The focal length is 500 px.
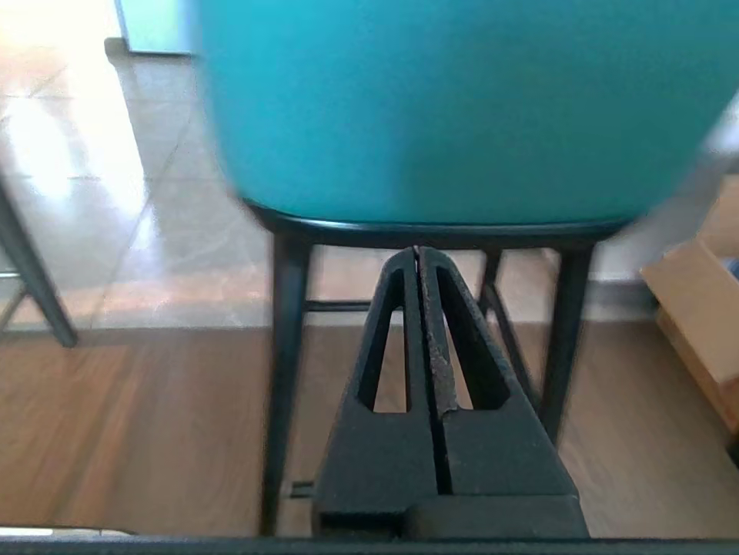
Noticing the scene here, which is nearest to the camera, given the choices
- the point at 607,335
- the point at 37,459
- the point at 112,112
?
the point at 37,459

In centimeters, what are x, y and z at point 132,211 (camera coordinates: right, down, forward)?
(-62.2, -17.3, 132.1)

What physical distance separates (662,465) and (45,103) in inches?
85.11

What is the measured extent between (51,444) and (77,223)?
0.65 metres

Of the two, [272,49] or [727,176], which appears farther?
[727,176]

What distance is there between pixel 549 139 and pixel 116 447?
31.94 inches

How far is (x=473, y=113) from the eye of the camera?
27.9cm

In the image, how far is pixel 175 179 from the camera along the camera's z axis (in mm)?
1452

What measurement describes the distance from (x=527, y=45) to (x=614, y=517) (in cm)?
76.5

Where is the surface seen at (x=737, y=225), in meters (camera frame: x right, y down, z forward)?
(0.719, -0.101, 0.946)

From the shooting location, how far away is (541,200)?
1.105ft

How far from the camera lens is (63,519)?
0.72m

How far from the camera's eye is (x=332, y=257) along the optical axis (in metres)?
1.22

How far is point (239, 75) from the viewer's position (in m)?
0.28

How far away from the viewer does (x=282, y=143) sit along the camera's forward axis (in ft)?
0.99

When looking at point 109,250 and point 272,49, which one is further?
point 109,250

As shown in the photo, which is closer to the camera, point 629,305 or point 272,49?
point 272,49

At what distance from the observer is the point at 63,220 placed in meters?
1.27

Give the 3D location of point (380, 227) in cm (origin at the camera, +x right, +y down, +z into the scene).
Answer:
(0.9, -3.5, 35.3)

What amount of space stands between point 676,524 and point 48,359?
1.12 m

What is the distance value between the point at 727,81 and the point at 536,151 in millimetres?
113

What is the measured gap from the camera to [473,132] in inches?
11.37

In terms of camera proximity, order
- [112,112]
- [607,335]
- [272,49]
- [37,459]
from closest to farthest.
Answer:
[272,49], [37,459], [607,335], [112,112]
